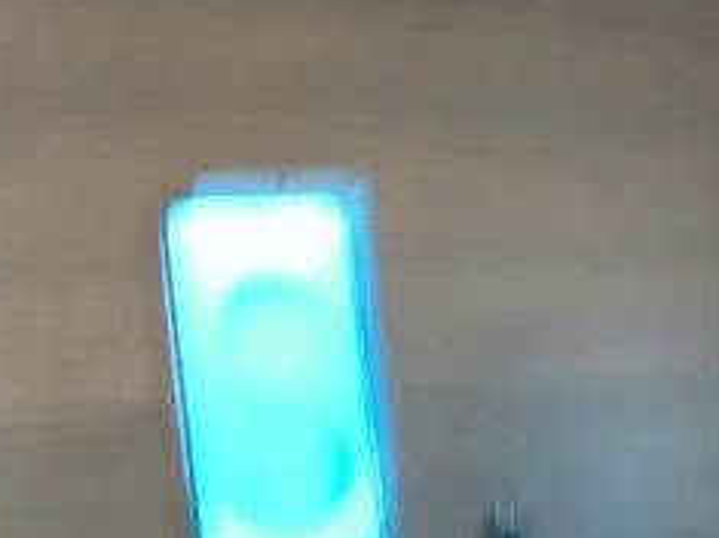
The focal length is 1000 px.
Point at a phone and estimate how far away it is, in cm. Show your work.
Location: (270, 291)
Endpoints: (179, 403), (383, 384)
Span in the image = √((383 − 179)² + (403 − 384)²) = 205 px
Actual span ≈ 7.7 cm
Distance = focal length × actual span ÷ span in the image = 1000 × 7.7 ÷ 205 = 37.6 cm
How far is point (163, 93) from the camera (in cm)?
35.1
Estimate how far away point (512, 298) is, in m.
0.40
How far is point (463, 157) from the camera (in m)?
0.39
